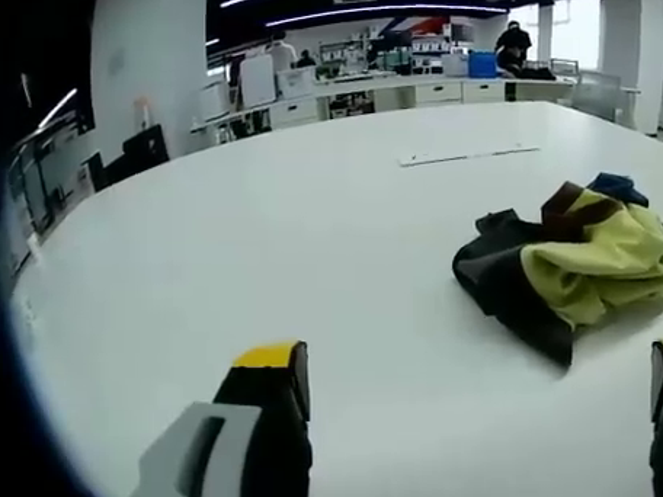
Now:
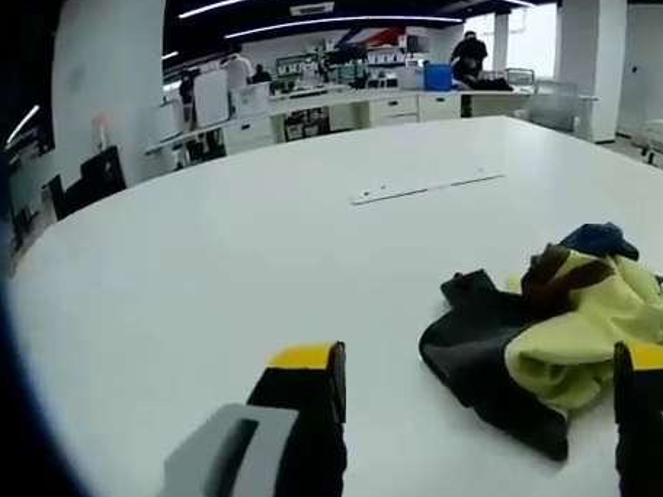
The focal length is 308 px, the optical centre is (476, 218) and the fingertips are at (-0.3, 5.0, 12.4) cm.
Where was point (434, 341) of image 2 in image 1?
[466, 257]
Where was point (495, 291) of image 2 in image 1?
[519, 222]
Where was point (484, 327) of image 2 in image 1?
[509, 246]
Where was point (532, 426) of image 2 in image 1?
[538, 325]
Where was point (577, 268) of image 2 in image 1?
[591, 204]
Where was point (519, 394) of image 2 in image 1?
[533, 298]
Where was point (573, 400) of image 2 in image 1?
[581, 313]
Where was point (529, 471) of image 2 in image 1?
[536, 372]
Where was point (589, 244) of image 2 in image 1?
[603, 189]
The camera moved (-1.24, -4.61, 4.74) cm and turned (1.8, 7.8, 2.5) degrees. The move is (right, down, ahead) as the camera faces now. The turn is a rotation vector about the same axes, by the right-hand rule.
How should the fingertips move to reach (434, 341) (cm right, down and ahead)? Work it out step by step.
Same point in image 1: (466, 257)
Lens distortion: too large to triangulate
Estimated depth: about 21.2 cm
Right of the camera: about -3.0 cm
Down from the camera: about 9.0 cm
Offset = (right, down, depth) - fingertips = (-3.0, 9.0, 21.2) - (-0.3, 5.0, 12.4) = (-2.7, 4.0, 8.8) cm
Would closing now pinch that exact spot? no
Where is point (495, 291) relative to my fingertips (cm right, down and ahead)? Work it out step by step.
Same point in image 1: (519, 222)
Lens distortion: small
With the camera's turn undone = (519, 222) rotated by (-1.8, -7.8, -2.5) degrees = (477, 231)
Disparity in y = 231 - 291 = -60 px
Pixels from centre = 231 - 218 = 13 px
Depth = (focal length * move down - pixels from centre * move ahead) / disparity = (308 * (-4.61) - 13 * 4.74) / (-60) = (-1419.88 - 61.62) / (-60) = -1481.5 / (-60) = 24.7 cm
Right of the camera = (x - centre x) * depth / focal length = (495 - 476) * 24.7 / 308 = 1.5 cm
Down from the camera = (y - centre y) * depth / focal length = (291 - 218) * 24.7 / 308 = 5.9 cm
Offset = (right, down, depth) - fingertips = (1.5, 5.9, 24.7) - (-0.3, 5.0, 12.4) = (1.8, 0.9, 12.3) cm
Would closing now pinch that exact spot? no
